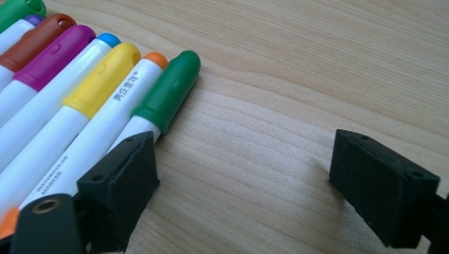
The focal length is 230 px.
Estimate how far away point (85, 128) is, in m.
0.100
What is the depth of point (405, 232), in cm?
6.2
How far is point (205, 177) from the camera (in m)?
0.103
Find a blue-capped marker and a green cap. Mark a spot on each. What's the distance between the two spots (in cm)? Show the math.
Blue-capped marker: pixel (23, 125), depth ~ 9.4 cm
Green cap: pixel (159, 105), depth ~ 10.4 cm
Offset across the image ~ 5.4 cm
Depth offset = 10.4 - 9.4 = 1.0 cm
Straight-line distance = sqrt(offset across the image**2 + depth offset**2) = sqrt(5.4**2 + 1.0**2) = 5.5 cm
